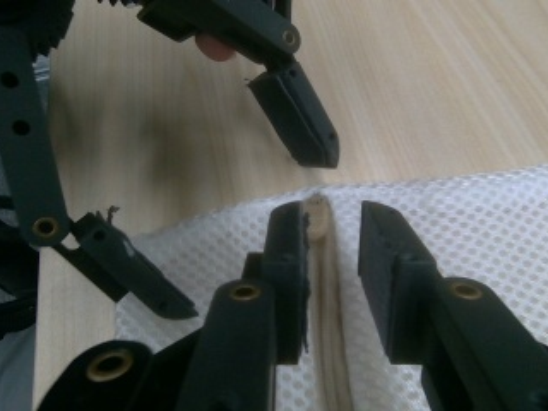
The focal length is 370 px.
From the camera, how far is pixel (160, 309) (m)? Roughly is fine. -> 0.11 m
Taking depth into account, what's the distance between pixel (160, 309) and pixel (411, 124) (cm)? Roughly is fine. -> 12 cm
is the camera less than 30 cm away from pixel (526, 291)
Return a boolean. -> true
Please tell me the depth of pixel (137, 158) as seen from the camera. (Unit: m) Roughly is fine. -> 0.17 m
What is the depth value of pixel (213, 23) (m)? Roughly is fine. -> 0.11 m
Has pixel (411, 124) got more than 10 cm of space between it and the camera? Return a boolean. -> true
